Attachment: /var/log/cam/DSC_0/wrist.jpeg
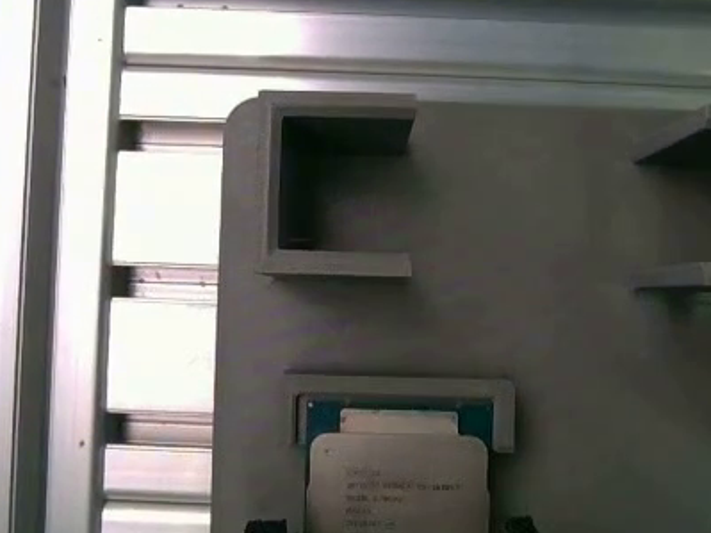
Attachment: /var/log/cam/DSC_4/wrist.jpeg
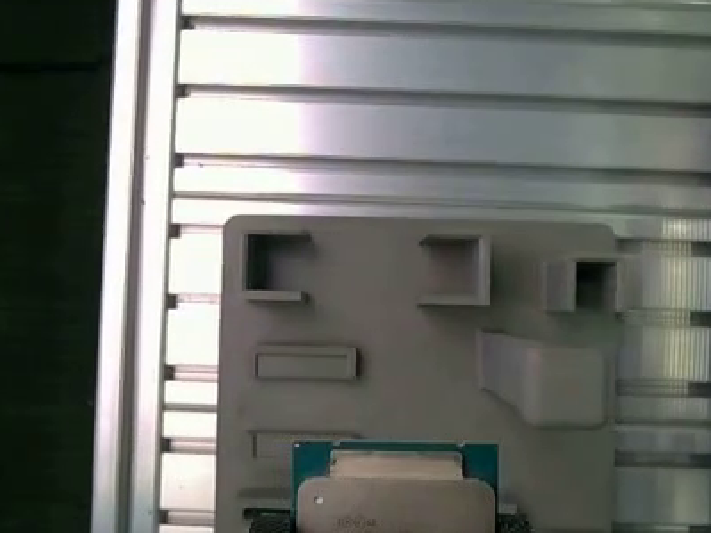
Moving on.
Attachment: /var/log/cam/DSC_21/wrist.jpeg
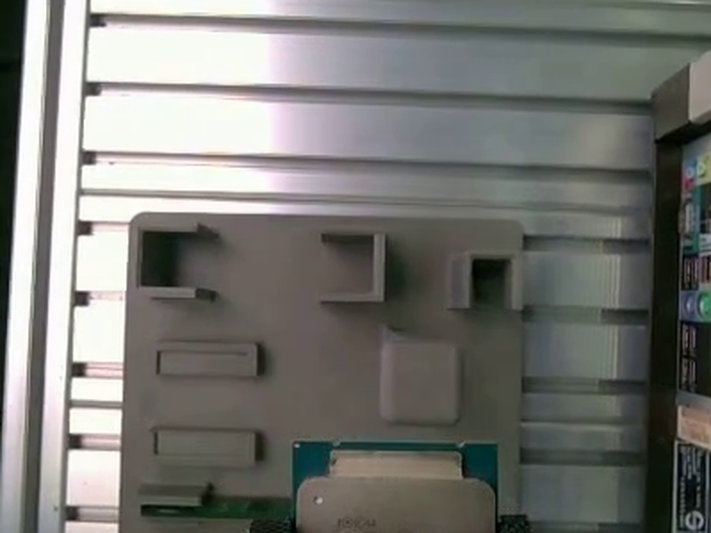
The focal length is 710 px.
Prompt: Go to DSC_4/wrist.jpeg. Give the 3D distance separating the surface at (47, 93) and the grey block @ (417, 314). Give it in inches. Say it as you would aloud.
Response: forty-three inches

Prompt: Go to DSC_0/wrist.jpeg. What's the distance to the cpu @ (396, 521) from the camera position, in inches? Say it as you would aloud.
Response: seven inches

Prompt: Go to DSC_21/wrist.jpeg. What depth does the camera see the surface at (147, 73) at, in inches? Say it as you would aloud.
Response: sixteen inches

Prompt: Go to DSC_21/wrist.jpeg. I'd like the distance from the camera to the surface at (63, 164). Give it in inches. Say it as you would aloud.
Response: sixteen inches

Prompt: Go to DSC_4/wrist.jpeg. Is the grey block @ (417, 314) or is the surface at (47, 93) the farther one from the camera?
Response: the surface at (47, 93)

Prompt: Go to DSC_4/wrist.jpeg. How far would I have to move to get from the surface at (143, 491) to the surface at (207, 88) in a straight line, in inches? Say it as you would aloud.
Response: nine inches

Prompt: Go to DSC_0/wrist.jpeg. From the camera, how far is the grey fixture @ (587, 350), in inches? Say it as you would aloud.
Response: seven inches

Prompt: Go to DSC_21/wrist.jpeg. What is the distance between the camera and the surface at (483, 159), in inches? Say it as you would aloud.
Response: sixteen inches

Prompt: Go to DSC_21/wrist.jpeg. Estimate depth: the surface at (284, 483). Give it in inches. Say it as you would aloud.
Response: fifteen inches

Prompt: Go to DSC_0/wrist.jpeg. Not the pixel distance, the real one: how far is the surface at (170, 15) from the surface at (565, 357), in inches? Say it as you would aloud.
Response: six inches

